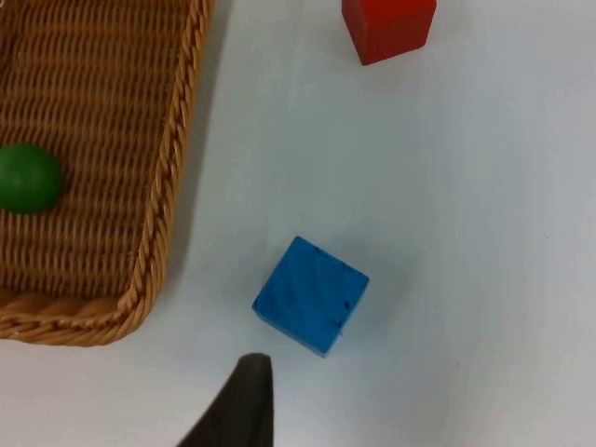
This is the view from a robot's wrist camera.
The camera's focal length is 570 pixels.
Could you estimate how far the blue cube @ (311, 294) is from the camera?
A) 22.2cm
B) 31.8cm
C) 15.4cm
B) 31.8cm

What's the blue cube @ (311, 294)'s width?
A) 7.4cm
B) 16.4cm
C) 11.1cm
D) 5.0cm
D) 5.0cm

